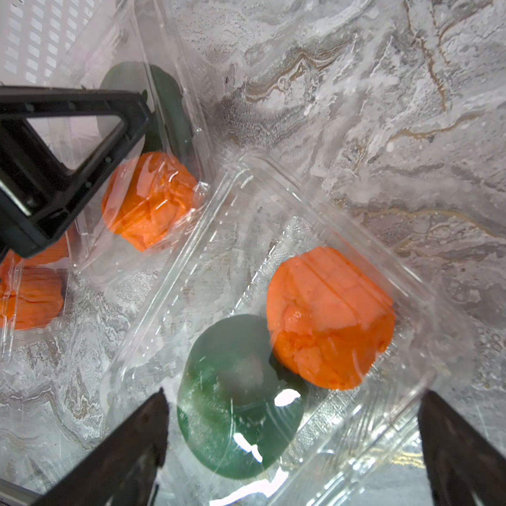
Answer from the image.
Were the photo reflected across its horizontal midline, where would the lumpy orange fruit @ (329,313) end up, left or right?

Right

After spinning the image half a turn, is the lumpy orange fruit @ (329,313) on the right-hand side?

No

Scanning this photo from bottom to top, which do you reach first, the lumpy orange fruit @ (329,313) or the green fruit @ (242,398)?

The green fruit

